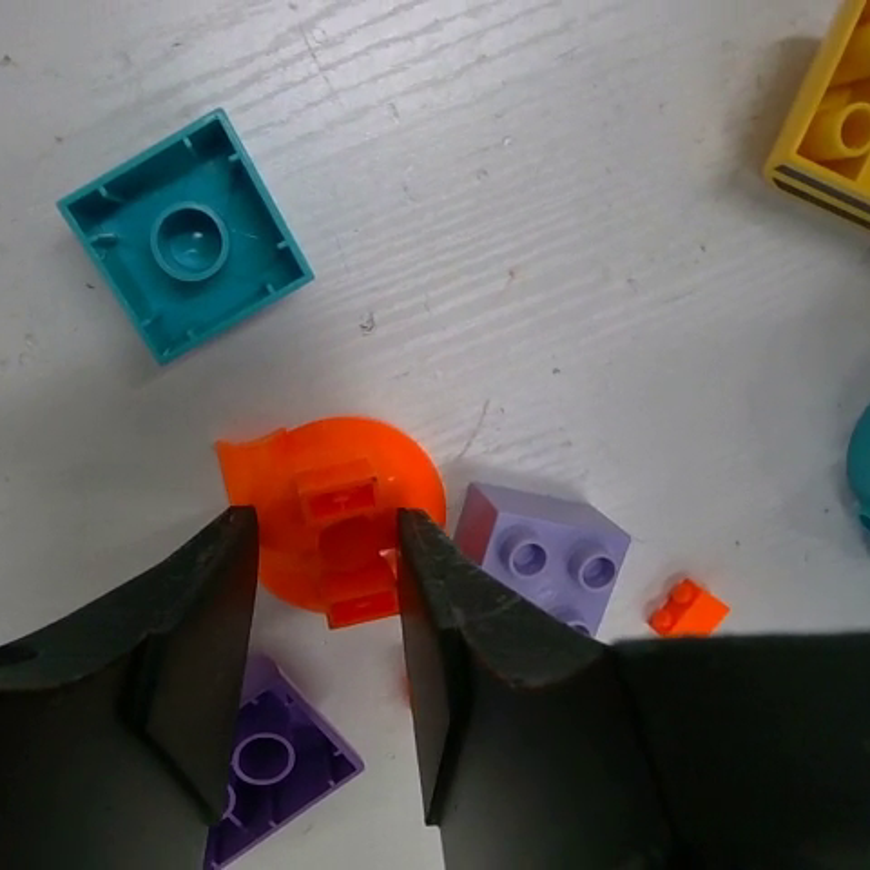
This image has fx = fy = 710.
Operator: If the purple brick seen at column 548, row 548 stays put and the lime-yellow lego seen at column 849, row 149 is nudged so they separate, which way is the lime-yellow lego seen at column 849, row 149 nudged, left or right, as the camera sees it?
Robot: right
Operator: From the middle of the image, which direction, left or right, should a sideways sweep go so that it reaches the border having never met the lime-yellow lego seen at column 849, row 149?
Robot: left
